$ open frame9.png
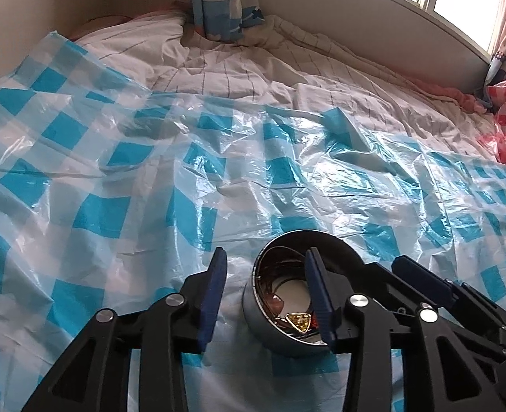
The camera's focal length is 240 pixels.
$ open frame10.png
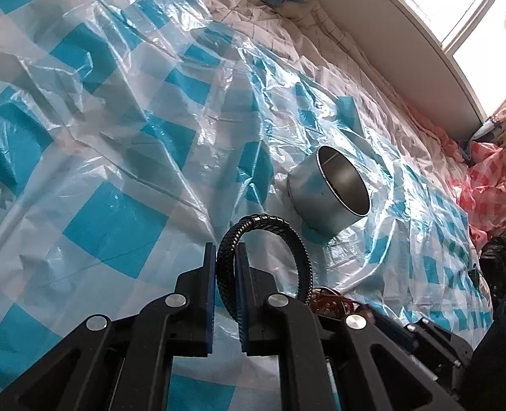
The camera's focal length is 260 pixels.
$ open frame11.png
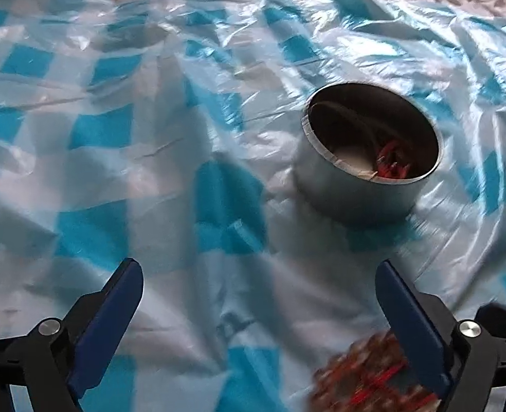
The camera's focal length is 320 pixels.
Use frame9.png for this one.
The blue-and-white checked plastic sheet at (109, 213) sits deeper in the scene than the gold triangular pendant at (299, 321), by 2.1 inches.
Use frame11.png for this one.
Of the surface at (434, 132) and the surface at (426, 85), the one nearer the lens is the surface at (434, 132).
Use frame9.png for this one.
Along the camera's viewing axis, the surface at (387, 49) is 30.1 inches out.
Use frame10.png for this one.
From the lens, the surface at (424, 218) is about 19.0 inches away.
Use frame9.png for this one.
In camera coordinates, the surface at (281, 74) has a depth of 23.5 inches.
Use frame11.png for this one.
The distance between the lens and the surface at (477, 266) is 6.8 inches.
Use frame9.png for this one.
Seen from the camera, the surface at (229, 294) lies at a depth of 7.6 inches.
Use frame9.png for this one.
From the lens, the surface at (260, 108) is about 17.3 inches away.
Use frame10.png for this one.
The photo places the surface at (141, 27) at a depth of 9.7 inches.
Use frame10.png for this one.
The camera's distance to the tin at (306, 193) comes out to 10.5 inches.
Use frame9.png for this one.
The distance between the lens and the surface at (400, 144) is 16.9 inches.
